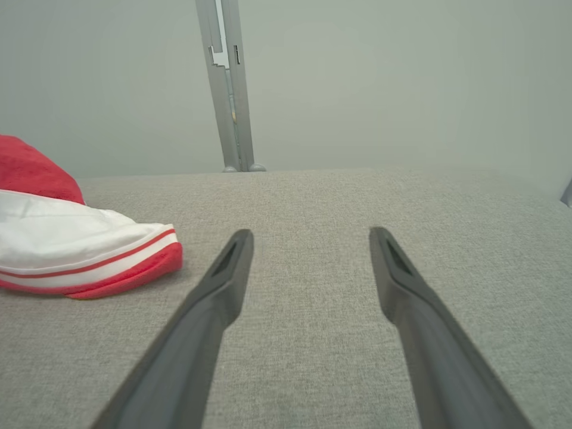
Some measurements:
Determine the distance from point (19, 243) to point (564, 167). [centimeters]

About 114 cm.

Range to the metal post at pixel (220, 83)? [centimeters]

About 64 cm.

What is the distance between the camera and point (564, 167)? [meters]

About 0.77 m.

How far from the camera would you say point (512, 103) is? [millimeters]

About 677 mm.

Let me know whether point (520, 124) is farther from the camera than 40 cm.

Yep.

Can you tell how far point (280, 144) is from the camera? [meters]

About 0.73 m.

